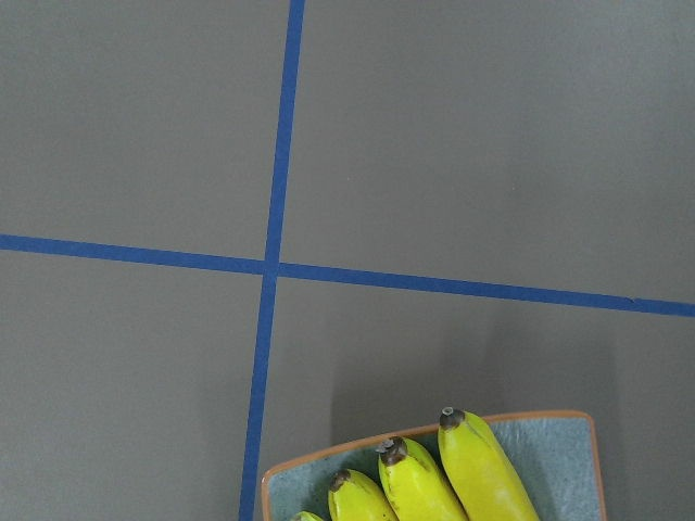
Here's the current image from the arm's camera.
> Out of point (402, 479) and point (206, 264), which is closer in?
point (402, 479)
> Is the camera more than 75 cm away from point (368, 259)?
no
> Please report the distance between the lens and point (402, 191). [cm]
36.3 cm
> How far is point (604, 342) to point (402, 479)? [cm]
19.9 cm
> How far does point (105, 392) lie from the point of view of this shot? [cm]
34.9 cm
